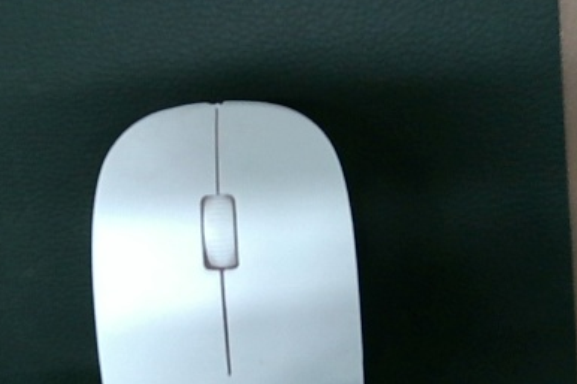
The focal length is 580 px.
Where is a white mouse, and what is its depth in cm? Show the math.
Pixel: (230, 330)
Edge pixels: (95, 336), (361, 317)
Span in the image = sqrt((361 - 95)^2 + (336 - 317)^2) = 267 px
Actual span: about 5.7 cm
Depth = focal length * actual span / span in the image = 580 * 5.7 / 267 = 12.4 cm
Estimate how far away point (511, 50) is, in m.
0.13
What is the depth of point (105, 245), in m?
0.12
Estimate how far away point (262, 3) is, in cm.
13.0
